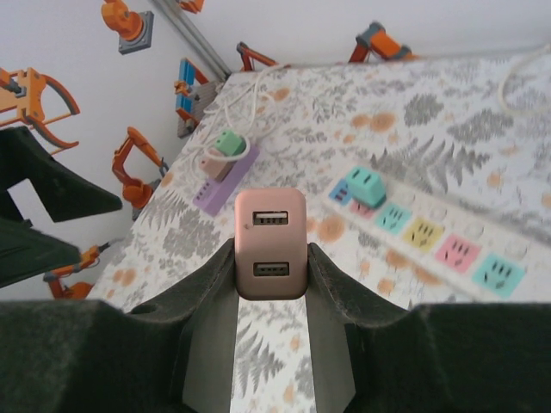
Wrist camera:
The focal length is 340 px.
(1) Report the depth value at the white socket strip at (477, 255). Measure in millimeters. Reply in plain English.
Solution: Seen from the camera, the white socket strip at (477, 255) lies at a depth of 344 mm.
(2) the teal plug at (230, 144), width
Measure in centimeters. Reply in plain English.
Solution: The teal plug at (230, 144) is approximately 5.1 cm in width.
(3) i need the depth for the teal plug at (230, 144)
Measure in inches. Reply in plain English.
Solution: Along the camera's viewing axis, the teal plug at (230, 144) is 24.4 in out.
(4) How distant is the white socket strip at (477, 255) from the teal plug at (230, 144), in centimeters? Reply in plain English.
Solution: The distance separating the teal plug at (230, 144) and the white socket strip at (477, 255) is roughly 43.2 cm.
